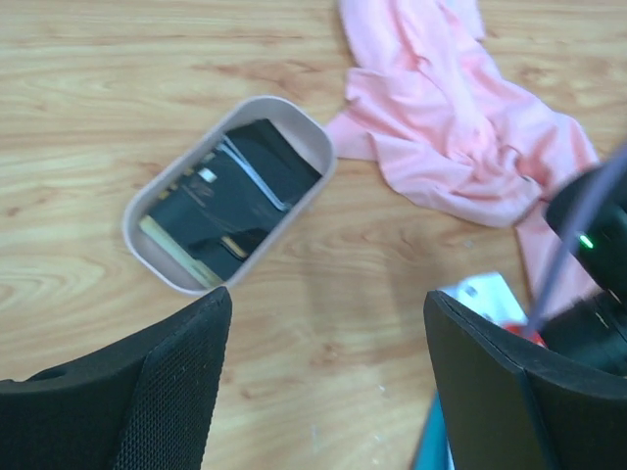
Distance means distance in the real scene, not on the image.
dist the spot at x=160, y=235 to the spot at x=190, y=252: 3.0 cm
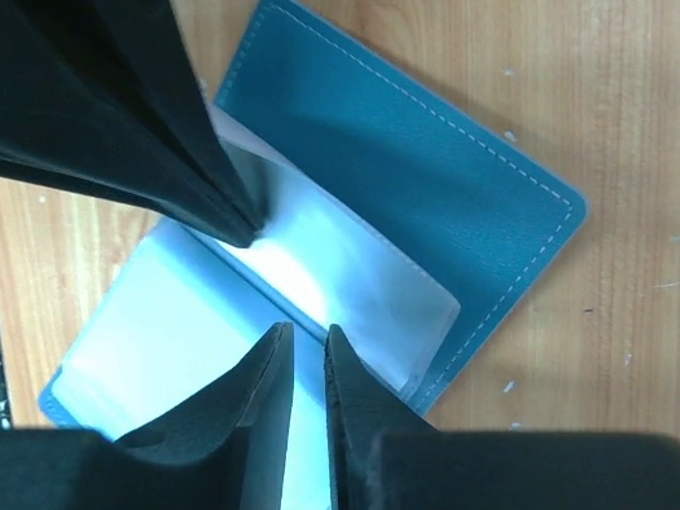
dist the spot at x=393, y=92 to the spot at x=463, y=493: 12.7 cm
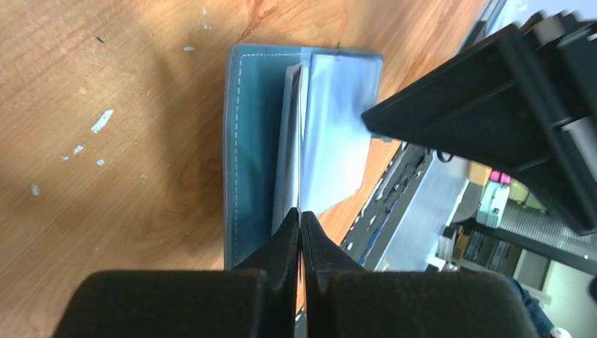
dist the spot at x=334, y=30 to the spot at x=14, y=156: 15.2 cm
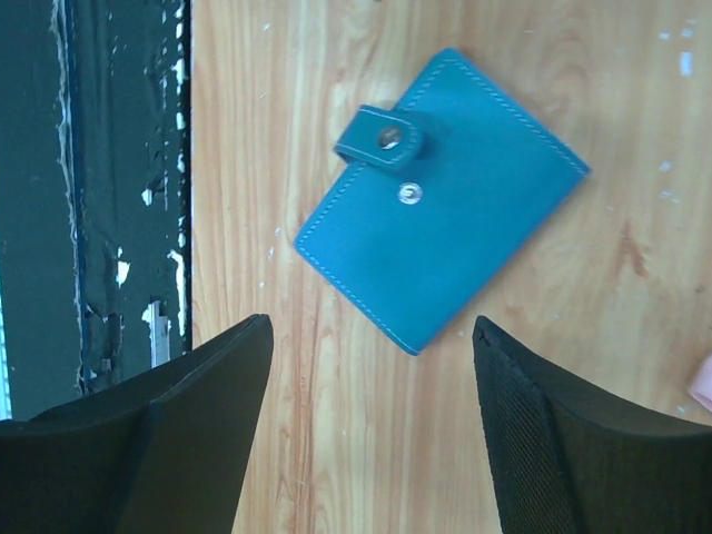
dist the spot at x=155, y=127 to the spot at x=126, y=206: 4.4 cm
